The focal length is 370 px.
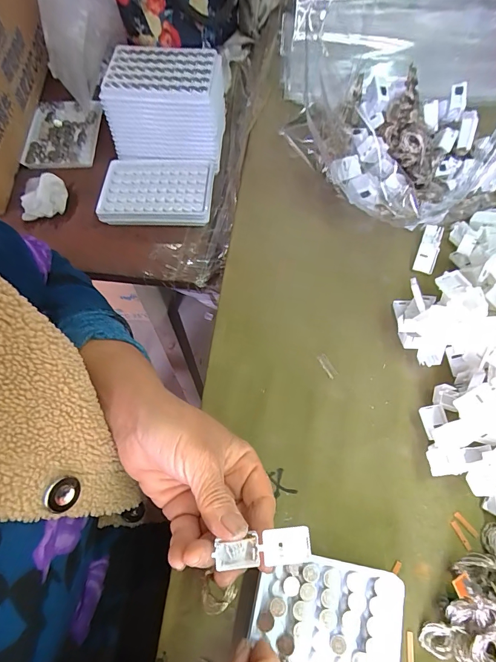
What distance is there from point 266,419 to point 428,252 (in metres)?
0.238

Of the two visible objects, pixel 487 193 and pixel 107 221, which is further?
pixel 107 221

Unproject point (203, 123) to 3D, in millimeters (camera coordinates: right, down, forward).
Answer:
(-49, -230, 471)

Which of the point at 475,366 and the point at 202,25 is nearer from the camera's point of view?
the point at 475,366

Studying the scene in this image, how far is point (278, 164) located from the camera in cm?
45.6

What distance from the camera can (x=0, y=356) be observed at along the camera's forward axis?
21.3 cm

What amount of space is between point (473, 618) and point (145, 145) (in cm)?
56.3

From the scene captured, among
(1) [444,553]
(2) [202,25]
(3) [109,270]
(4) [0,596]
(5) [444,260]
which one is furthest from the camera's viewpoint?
(2) [202,25]

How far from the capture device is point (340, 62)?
549mm

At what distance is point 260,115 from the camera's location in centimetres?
50.1

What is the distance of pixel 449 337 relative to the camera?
0.302 metres

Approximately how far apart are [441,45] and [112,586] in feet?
2.504

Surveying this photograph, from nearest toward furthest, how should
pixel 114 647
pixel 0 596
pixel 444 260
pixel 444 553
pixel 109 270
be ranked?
pixel 0 596 → pixel 444 553 → pixel 114 647 → pixel 444 260 → pixel 109 270

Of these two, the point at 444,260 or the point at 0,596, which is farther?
the point at 444,260

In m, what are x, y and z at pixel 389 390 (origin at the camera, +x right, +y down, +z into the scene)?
(0.124, 0.055, 0.311)

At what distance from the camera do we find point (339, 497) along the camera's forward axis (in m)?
0.263

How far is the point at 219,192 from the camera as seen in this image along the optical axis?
19.20 inches

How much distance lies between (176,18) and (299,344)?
1.611 ft

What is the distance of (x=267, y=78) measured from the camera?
577 millimetres

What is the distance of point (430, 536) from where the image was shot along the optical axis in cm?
25.1

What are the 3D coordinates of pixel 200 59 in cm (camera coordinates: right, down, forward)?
(-5.2, -30.3, 48.3)

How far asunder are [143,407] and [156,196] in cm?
31.1

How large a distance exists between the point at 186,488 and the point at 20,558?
10.9 cm
